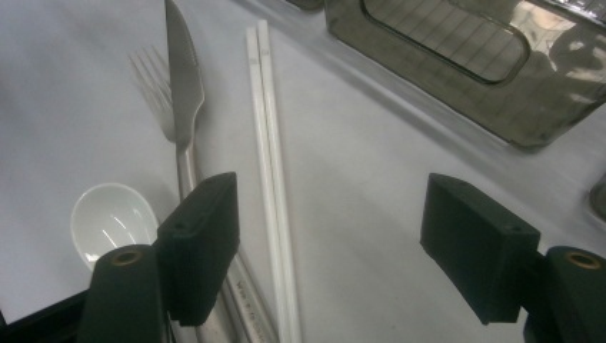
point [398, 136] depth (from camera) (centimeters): 17.7
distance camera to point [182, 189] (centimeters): 16.9
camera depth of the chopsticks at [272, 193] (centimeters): 17.3
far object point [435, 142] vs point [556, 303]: point [435, 142]
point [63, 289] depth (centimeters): 16.8
